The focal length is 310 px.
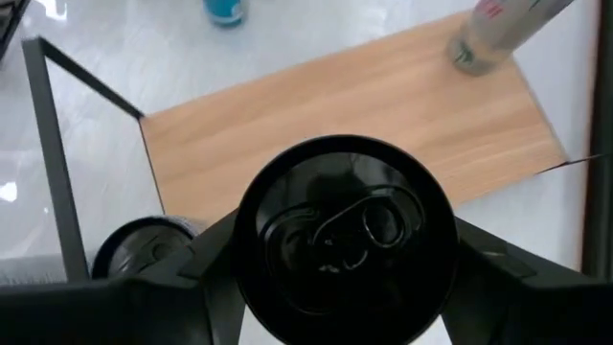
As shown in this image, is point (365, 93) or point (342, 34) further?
point (342, 34)

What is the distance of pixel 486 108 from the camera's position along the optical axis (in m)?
0.32

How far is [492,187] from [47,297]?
34.5 centimetres

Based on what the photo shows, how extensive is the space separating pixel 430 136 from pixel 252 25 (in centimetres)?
25.4

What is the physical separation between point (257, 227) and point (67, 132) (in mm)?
388

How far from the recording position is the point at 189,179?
302mm

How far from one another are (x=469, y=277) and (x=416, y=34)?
0.34 metres

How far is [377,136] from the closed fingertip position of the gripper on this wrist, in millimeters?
222

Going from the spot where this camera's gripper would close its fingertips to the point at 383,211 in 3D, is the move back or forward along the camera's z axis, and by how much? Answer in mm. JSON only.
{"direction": "back", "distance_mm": 31}

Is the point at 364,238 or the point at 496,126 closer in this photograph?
the point at 364,238

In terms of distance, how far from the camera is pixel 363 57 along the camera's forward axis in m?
0.33

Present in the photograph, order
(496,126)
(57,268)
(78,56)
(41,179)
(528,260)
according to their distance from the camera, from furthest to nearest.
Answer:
(78,56) → (41,179) → (496,126) → (57,268) → (528,260)

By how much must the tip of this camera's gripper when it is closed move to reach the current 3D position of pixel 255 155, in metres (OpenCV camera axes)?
(-0.059, -0.036, 0.199)

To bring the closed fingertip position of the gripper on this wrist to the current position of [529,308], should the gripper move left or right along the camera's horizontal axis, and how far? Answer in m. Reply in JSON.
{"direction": "right", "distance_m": 0.024}

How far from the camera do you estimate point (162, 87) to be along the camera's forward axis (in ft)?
1.22

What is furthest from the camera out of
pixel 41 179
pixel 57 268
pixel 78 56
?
pixel 78 56

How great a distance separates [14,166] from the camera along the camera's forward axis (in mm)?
352

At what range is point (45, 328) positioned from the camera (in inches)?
1.48

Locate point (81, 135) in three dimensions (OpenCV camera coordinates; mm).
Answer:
(-258, -45, 360)

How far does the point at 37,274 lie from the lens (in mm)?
246

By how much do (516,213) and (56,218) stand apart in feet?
1.36

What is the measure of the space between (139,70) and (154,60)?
22 mm

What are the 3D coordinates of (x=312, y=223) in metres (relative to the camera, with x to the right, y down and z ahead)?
(0.002, 0.012, 0.078)

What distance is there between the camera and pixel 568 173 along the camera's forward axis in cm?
35.8

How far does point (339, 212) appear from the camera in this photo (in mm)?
78

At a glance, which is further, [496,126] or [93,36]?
[93,36]

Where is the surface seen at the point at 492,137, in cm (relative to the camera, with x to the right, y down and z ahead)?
(19.0, -3.7, 31.7)
